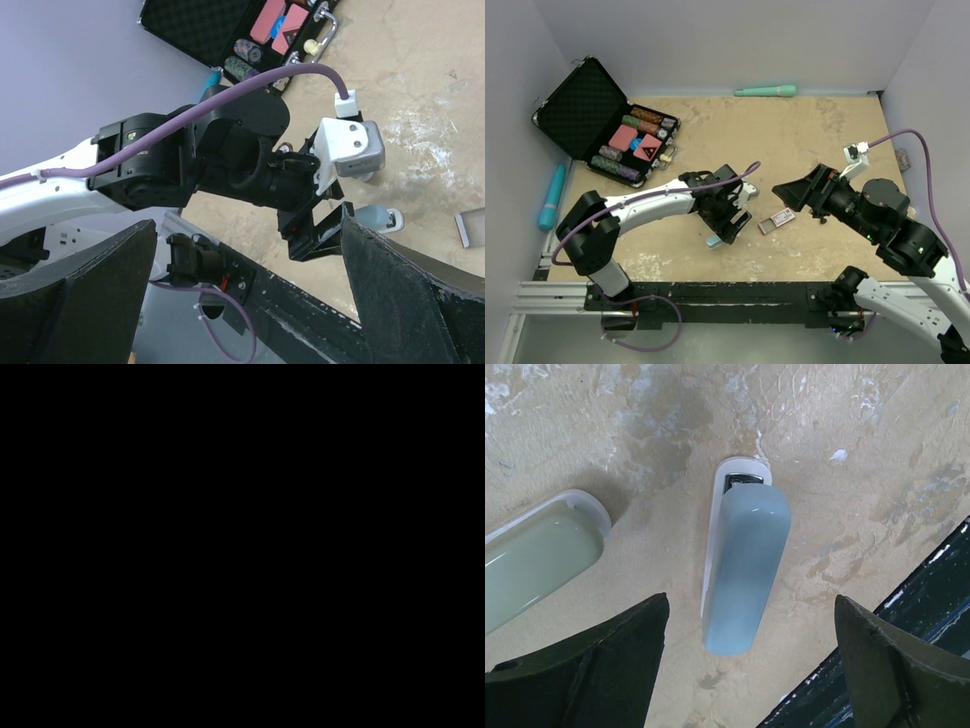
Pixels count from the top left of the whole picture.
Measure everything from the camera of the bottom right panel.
Measure how far the pale blue stapler @ (746, 561) is from the gripper's fingertips. Give it in centimeters. Leave out the unit.
Answer:
2.2
Camera-to-pale green stapler @ (518, 569) range? Give it in centimeters. Leave out the unit.
Answer:
12.8
sideways offset the pale green stapler @ (518, 569) vs gripper
Give it in centimeters.
Answer:
left by 9.2
